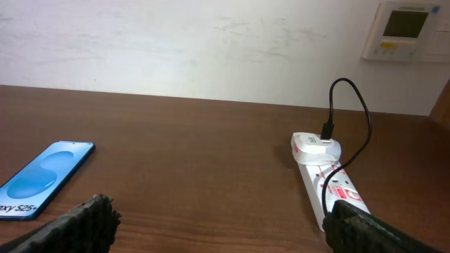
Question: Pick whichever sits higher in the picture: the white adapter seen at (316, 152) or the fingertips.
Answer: The white adapter seen at (316, 152).

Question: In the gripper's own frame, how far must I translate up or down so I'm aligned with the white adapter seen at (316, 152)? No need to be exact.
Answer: Down by 11 centimeters.

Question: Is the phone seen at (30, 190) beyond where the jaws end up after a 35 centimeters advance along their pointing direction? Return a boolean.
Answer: False

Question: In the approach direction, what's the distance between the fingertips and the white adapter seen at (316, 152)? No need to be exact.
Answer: 23 centimeters.

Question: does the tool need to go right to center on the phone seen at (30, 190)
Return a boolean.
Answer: False

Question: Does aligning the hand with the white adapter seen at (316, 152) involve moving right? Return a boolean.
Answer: True

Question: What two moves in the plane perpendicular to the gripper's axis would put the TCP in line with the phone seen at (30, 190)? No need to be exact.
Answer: Left by 26 centimeters; down by 13 centimeters.

